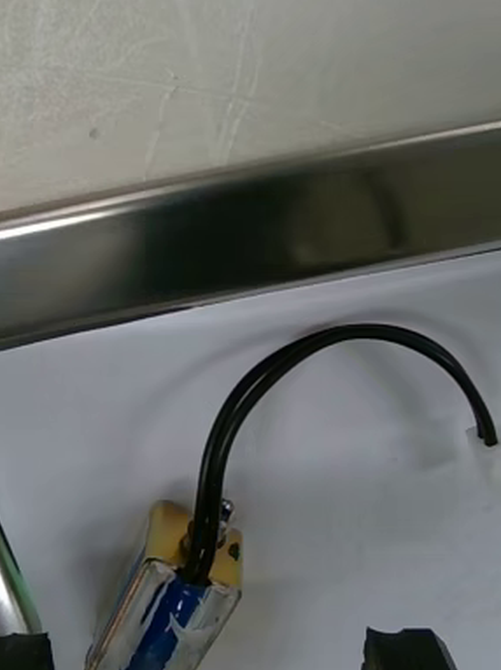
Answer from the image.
**Question:** What depth would a depth sensor at the camera report for the spot at pixel (x=77, y=653)? Use inches. Tell me briefly.
**Answer:** Maybe 4.7 inches.

**Question:** Which is farther out, the spot at pixel (x=41, y=600) or the spot at pixel (x=437, y=90)? Tell me briefly.
**Answer:** The spot at pixel (x=41, y=600), I'd say.

**Question:** Find the real distance, not the image one, between the spot at pixel (x=112, y=65) and the curled black lead at (x=335, y=341). Use inches. Tell me briefly.
**Answer:** Roughly 1.9 inches.

